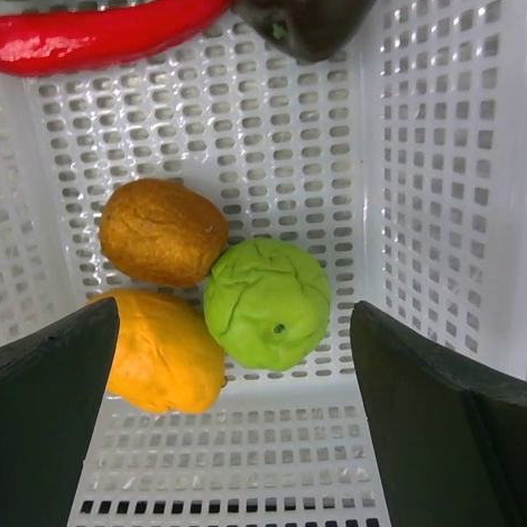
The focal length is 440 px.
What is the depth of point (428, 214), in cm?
20.0
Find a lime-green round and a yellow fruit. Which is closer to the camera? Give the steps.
Lime-green round: at (266, 303), depth ≈ 20.6 cm
Yellow fruit: at (168, 361), depth ≈ 22.8 cm
Depths: 20.6 < 22.8
Closer: lime-green round
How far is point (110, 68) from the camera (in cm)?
23.7
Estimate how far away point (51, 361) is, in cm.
10.2
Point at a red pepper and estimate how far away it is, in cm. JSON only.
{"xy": [66, 42], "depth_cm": 20.5}
